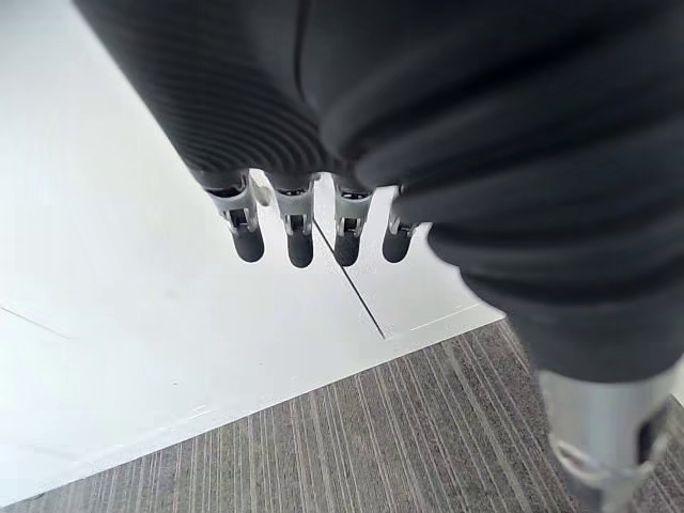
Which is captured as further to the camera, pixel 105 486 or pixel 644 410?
pixel 105 486

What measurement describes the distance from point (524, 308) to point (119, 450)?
96.2 centimetres

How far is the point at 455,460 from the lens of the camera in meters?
0.521

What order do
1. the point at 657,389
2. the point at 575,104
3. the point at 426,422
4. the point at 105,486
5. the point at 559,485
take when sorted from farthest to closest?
the point at 105,486 → the point at 426,422 → the point at 559,485 → the point at 657,389 → the point at 575,104

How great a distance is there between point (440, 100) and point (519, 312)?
2.05 inches

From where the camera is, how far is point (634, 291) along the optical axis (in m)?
0.065

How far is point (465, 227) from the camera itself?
71 millimetres

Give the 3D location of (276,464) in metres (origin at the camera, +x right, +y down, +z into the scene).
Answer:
(-0.145, 0.380, 0.623)

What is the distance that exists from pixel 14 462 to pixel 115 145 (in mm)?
844

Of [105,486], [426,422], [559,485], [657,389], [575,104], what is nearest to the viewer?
[575,104]

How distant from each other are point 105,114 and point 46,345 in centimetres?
40.9

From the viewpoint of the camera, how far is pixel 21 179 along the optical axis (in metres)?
0.300

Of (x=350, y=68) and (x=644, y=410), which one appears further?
(x=644, y=410)

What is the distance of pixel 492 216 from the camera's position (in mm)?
66

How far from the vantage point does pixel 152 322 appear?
50.0cm

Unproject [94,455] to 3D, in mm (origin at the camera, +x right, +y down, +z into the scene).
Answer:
(-586, 433, 735)

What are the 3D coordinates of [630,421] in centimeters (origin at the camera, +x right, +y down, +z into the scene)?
(8.2, 4.6, 9.5)

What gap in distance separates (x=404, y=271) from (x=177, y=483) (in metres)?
0.645

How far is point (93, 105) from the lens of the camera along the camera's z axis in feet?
0.883

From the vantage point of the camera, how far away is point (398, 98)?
0.185ft

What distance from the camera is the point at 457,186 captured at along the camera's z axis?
0.065 meters

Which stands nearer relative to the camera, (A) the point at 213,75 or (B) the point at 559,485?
(A) the point at 213,75

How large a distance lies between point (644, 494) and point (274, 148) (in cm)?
62.0
